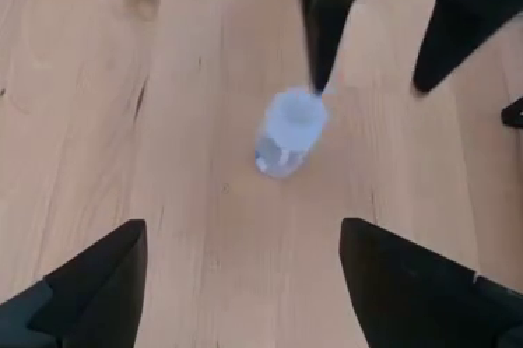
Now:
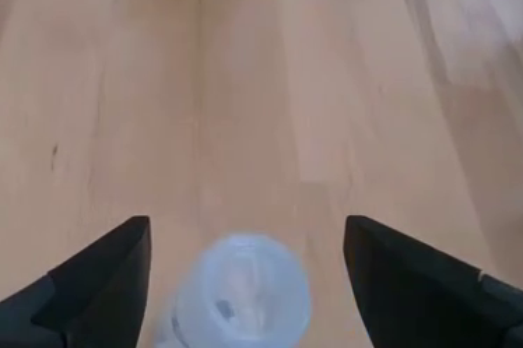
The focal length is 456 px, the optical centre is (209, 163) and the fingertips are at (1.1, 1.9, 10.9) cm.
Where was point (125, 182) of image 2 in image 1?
[241, 81]
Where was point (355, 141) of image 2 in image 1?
[380, 60]
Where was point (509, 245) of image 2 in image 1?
[477, 135]
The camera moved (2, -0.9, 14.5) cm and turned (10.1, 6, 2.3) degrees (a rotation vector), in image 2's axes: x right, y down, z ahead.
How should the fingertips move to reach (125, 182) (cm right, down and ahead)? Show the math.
Same point in image 1: (241, 81)
Lens distortion: small
Corrected for the turn = (241, 81) rotated by (-10.1, -6, -2.3) degrees = (191, 162)
Disparity in x = 191 − 125 = 66 px
Pixels from centre = 191 − 209 = -18 px
Depth = (focal length × move right − pixels from centre × move ahead) ÷ disparity = (456 × 2 − (-18) × 14.5) ÷ 66 = (912 − (-261)) ÷ 66 = 1173 ÷ 66 = 17.8 cm
Right of the camera = (x − centre x) × depth ÷ focal length = (125 − 209) × 17.8 ÷ 456 = -3.3 cm
Down from the camera = (y − centre y) × depth ÷ focal length = (182 − 163) × 17.8 ÷ 456 = 0.7 cm
From the fingertips = (right, down, depth) − fingertips = (-3.3, 0.7, 17.8) − (1.1, 1.9, 10.9) = (-4.4, -1.2, 6.9) cm
Between the fingers? no
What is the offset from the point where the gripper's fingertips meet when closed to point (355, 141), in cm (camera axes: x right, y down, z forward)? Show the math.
Same point in image 1: (380, 60)
Lens distortion: small
Corrected for the turn = (380, 60) rotated by (-10.1, -6, -2.3) degrees = (322, 139)
Disparity in x = 322 − 355 = -33 px
Pixels from centre = 322 − 209 = 113 px
Depth = (focal length × move right − pixels from centre × move ahead) ÷ disparity = (456 × 2 − 113 × 14.5) ÷ (-33) = (912 − 1638.5) ÷ (-33) = -726.5 ÷ (-33) = 22.0 cm
Right of the camera = (x − centre x) × depth ÷ focal length = (355 − 209) × 22.0 ÷ 456 = 7.0 cm
Down from the camera = (y − centre y) × depth ÷ focal length = (141 − 163) × 22.0 ÷ 456 = -1.1 cm
From the fingertips = (right, down, depth) − fingertips = (7.0, -1.1, 22.0) − (1.1, 1.9, 10.9) = (5.9, -3.0, 11.1) cm
Between the fingers? no
